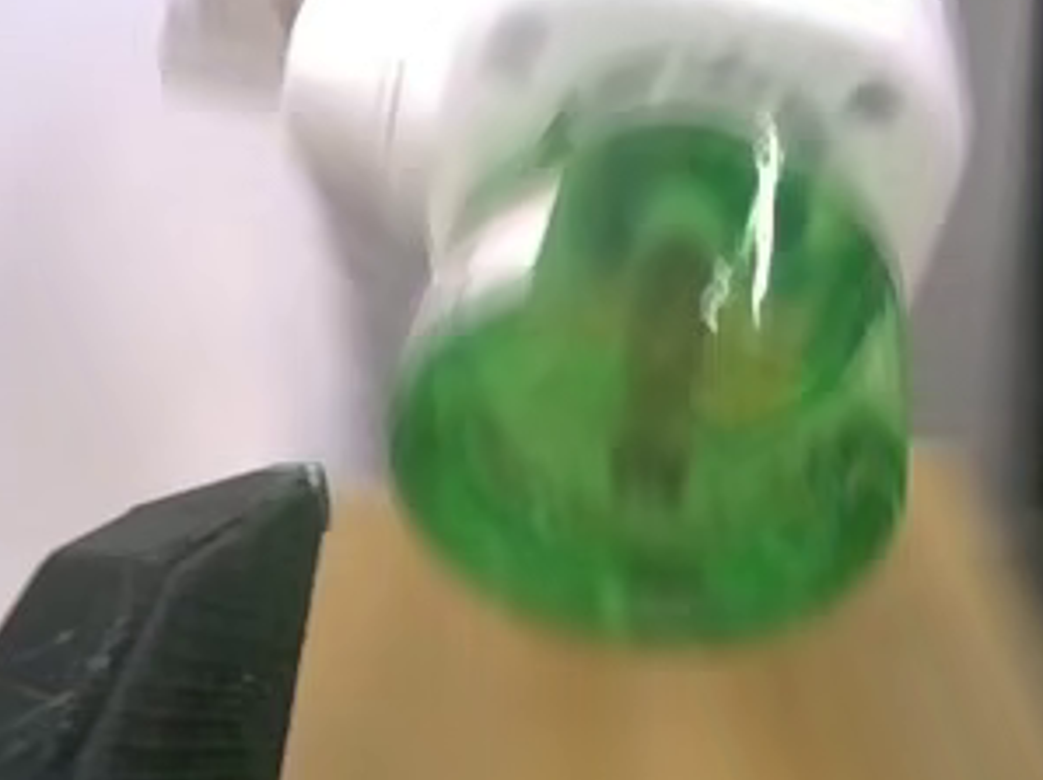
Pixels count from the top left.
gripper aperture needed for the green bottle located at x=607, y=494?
4.4 centimetres or so.
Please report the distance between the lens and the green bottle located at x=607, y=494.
12.1 centimetres.
